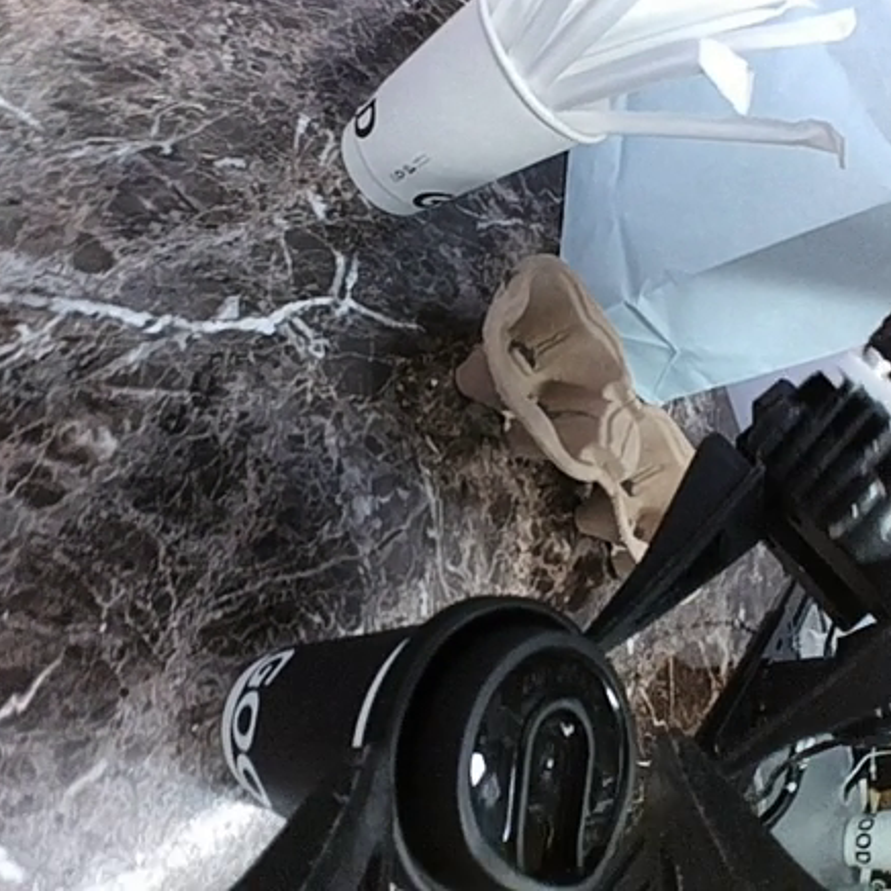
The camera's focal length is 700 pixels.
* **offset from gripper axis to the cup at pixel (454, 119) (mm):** left: 25, up: 83
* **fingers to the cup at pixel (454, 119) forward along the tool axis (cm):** 24
